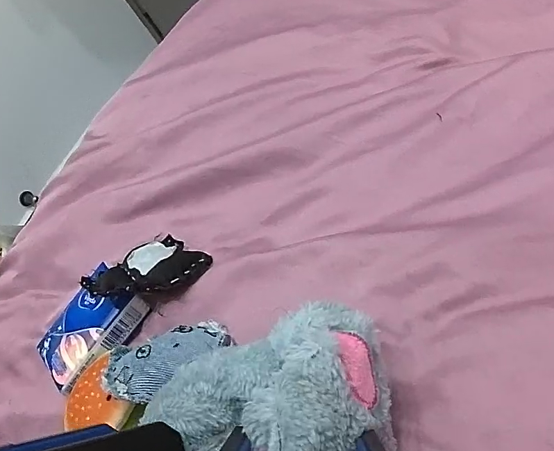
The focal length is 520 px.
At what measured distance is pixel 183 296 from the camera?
278 mm

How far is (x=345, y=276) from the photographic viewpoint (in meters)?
0.237

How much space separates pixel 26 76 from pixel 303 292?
1.339 m

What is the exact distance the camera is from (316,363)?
137 mm

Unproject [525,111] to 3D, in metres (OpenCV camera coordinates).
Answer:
(0.127, -0.064, 0.245)

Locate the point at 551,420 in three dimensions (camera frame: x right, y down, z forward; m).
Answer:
(0.095, 0.064, 0.152)

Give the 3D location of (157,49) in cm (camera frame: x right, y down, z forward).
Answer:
(-12.7, -19.1, 52.4)

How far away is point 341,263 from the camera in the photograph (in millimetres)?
243

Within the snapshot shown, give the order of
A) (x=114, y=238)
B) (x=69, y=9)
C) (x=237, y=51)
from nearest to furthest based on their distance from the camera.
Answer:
1. (x=114, y=238)
2. (x=237, y=51)
3. (x=69, y=9)

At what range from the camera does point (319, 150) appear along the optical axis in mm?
302

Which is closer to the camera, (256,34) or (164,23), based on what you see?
(256,34)

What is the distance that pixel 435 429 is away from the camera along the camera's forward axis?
0.567 feet

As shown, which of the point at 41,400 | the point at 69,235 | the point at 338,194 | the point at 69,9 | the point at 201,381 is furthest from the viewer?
the point at 69,9

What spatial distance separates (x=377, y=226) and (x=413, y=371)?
0.260 ft

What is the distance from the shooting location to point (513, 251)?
202 mm

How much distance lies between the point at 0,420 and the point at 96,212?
0.169 m

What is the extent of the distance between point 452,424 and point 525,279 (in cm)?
6.6

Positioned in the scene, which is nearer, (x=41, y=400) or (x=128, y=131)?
(x=41, y=400)

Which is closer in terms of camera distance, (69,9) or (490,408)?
(490,408)

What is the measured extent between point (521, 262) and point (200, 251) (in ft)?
0.561

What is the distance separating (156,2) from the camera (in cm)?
146.0

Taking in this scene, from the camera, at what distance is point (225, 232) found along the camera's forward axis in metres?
0.299

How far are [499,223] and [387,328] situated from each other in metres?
0.069
